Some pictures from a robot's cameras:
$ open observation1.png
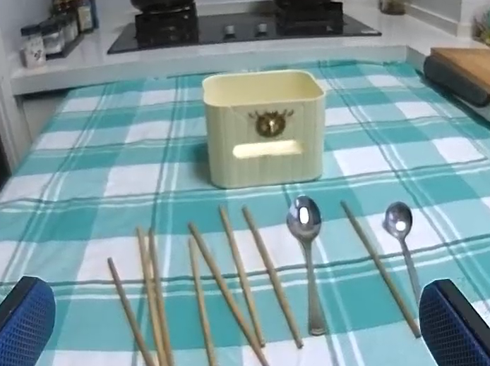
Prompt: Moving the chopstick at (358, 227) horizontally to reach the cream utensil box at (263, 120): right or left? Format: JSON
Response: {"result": "left"}

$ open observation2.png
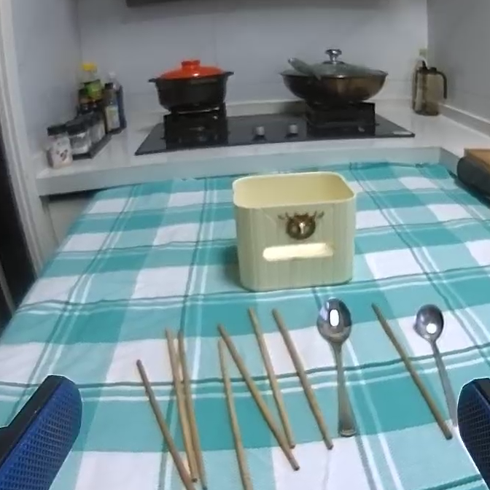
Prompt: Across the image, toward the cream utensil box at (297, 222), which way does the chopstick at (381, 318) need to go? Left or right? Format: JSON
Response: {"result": "left"}

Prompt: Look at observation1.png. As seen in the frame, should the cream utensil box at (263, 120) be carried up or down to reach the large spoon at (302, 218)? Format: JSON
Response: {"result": "down"}

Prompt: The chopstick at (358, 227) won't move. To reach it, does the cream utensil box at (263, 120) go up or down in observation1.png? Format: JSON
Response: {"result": "down"}

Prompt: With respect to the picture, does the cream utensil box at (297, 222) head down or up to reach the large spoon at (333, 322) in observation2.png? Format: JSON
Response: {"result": "down"}

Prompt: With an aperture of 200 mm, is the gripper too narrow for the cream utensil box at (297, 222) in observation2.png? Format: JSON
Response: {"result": false}

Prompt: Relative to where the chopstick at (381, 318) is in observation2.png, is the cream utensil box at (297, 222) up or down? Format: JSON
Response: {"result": "up"}

